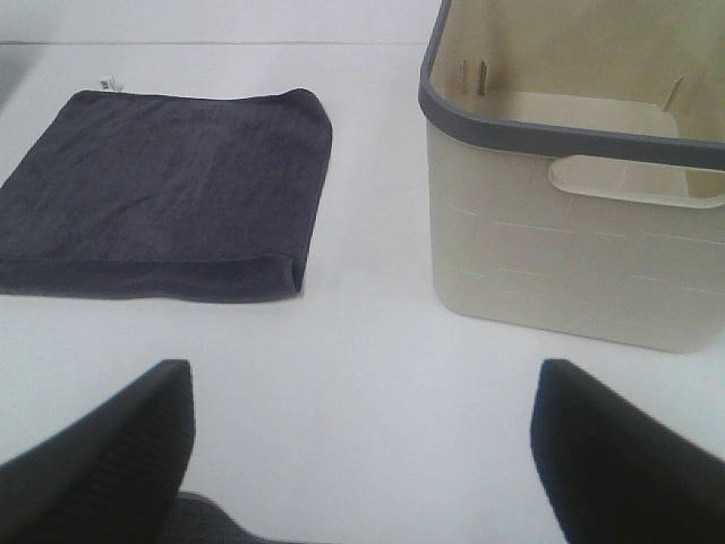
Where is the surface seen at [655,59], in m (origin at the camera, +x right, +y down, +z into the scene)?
(0.295, -0.195, 0.578)

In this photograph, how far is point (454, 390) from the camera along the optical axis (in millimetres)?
419

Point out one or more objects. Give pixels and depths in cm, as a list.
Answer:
- cream bin (566, 251): 35.8 cm

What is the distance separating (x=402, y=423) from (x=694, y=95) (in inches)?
17.10

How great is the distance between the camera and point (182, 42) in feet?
2.422

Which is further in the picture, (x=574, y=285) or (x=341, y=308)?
(x=341, y=308)

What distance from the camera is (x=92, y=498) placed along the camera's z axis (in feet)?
0.257

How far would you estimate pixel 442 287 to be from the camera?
44.3 cm

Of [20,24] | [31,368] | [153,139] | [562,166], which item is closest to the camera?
[562,166]

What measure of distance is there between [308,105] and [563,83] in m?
0.280

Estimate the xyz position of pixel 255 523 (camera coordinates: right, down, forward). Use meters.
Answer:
(-0.069, 0.174, 0.368)

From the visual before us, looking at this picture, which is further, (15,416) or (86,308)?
(86,308)

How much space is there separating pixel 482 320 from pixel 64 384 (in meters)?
0.328

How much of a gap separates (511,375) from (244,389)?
200 millimetres

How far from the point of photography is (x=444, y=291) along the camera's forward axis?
44.4 centimetres

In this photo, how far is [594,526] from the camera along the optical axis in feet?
0.314

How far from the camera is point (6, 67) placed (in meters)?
0.721

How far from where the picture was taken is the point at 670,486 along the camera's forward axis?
7.4cm
